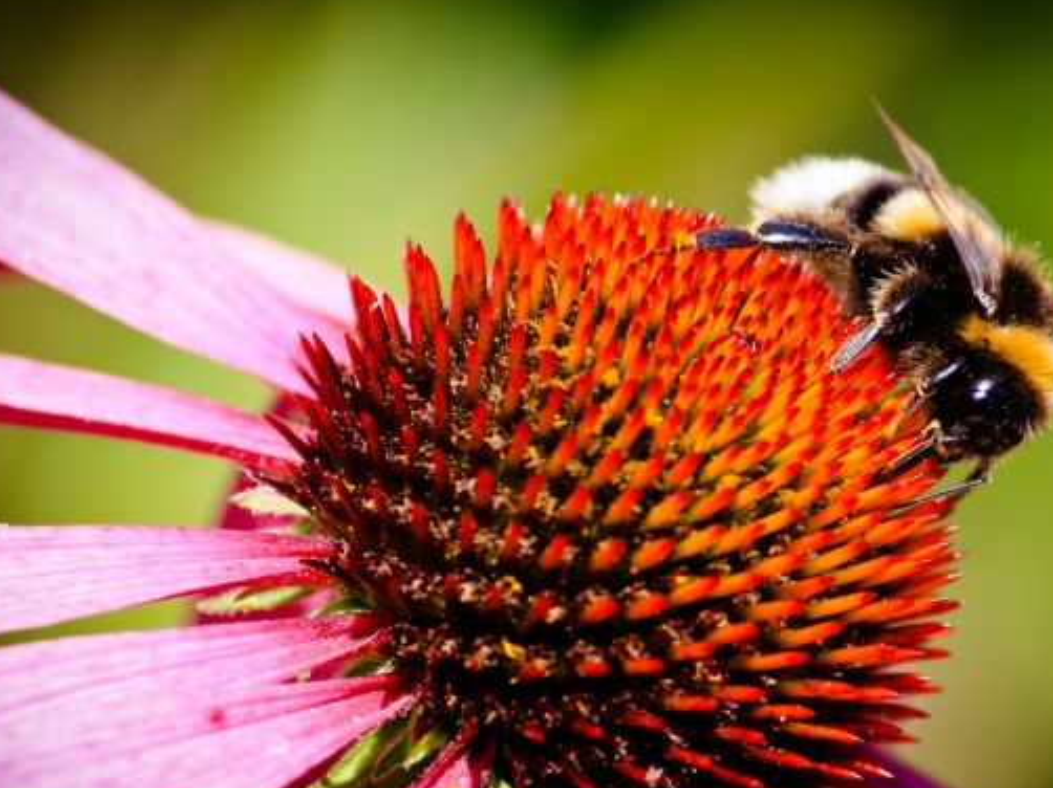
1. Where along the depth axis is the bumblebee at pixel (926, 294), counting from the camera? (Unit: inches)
The bumblebee at pixel (926, 294) lies at roughly 3.4 in from the camera.
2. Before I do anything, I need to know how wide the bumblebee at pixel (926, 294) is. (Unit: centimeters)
The width across the bumblebee at pixel (926, 294) works out to 0.9 cm.
